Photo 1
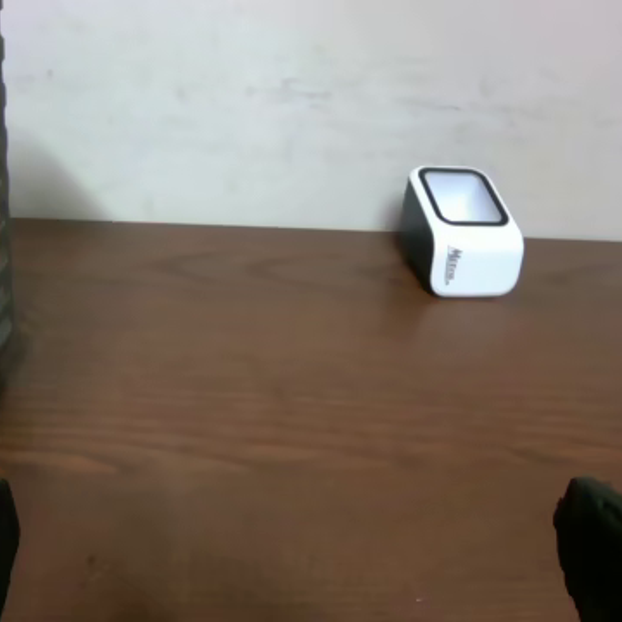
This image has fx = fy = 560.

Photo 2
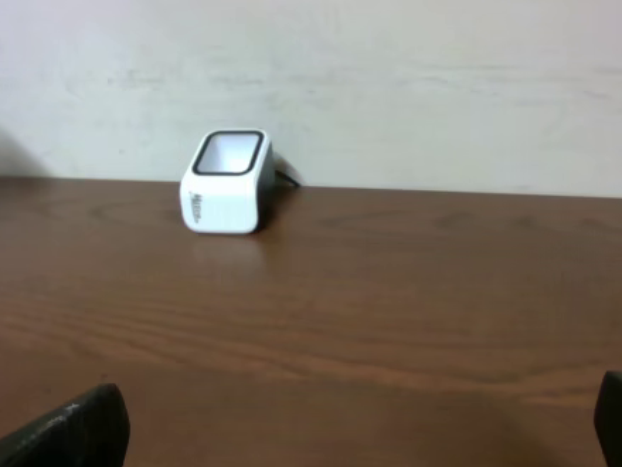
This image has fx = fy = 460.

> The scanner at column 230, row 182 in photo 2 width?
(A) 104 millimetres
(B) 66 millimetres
(A)
